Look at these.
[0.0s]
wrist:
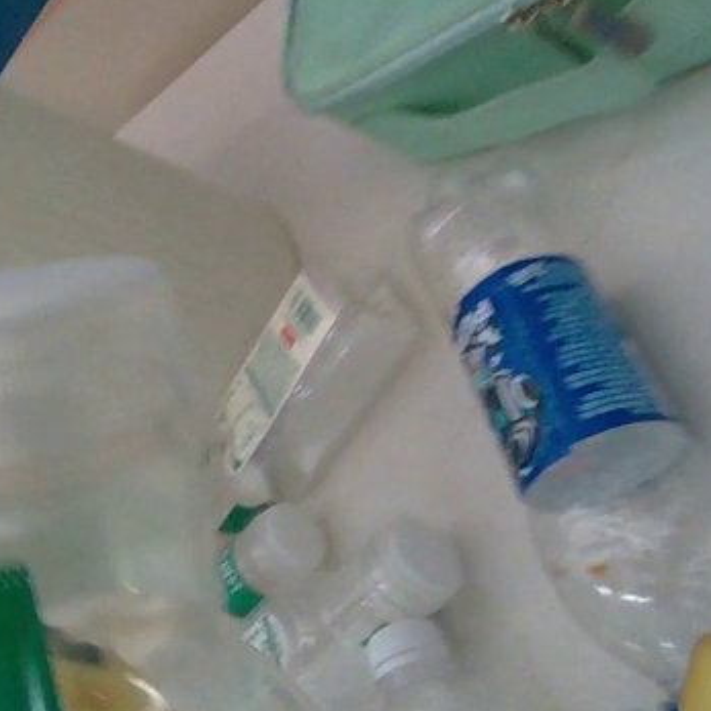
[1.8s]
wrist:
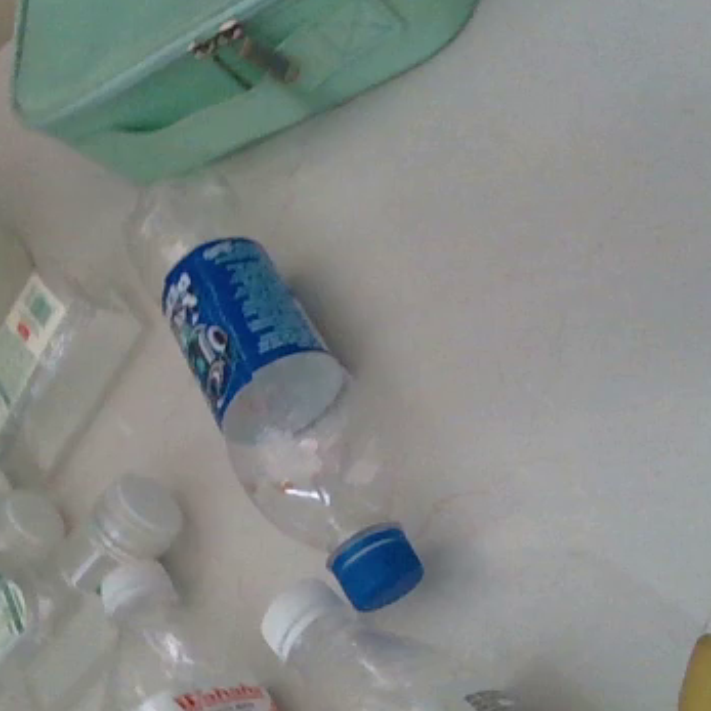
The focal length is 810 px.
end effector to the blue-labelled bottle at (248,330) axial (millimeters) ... 238
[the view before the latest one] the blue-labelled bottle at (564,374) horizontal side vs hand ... right
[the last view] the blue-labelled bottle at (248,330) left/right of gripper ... left
